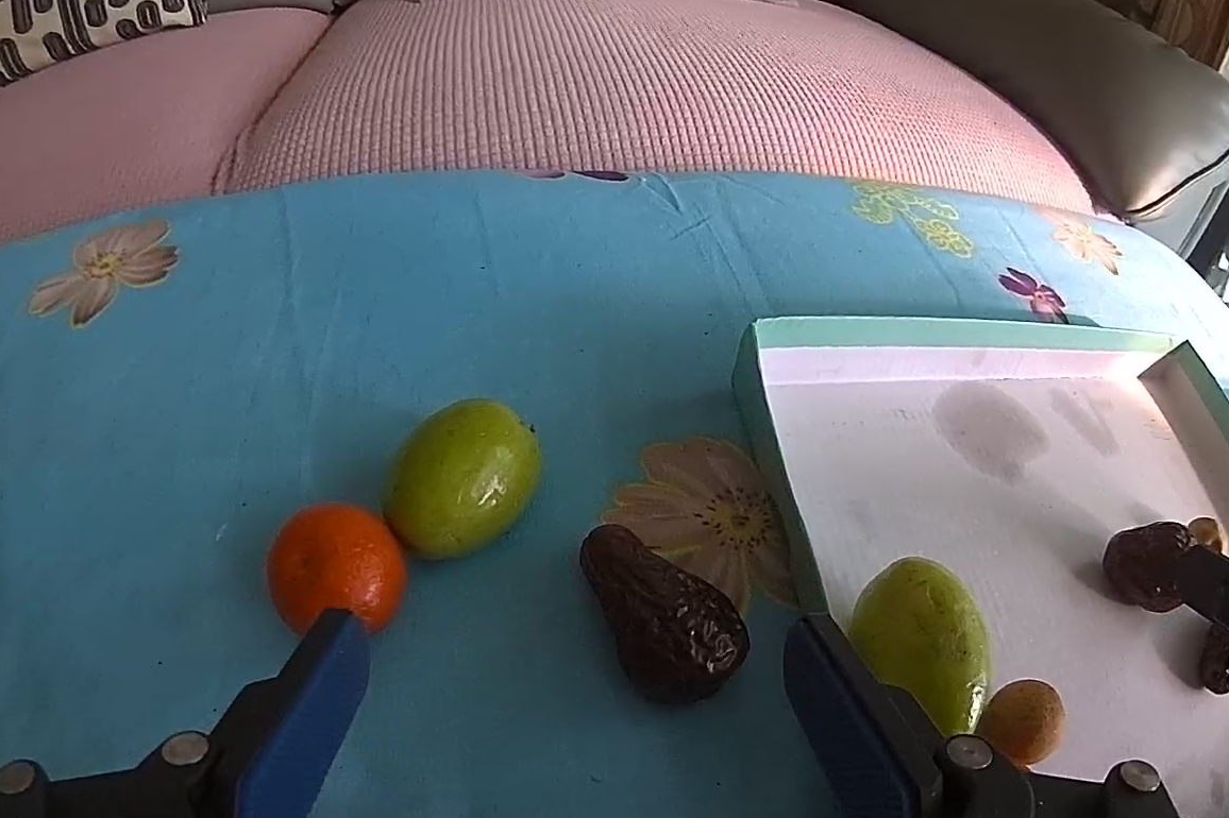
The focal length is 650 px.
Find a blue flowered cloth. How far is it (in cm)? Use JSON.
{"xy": [30, 479], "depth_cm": 18.7}
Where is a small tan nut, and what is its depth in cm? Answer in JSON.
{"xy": [1023, 719], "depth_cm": 13.7}
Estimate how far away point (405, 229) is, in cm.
28.1
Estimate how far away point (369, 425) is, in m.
0.215
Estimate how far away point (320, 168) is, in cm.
35.6
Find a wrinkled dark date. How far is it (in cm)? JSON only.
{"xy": [679, 637], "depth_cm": 14.9}
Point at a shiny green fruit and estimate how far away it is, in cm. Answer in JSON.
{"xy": [467, 470], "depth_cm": 17.4}
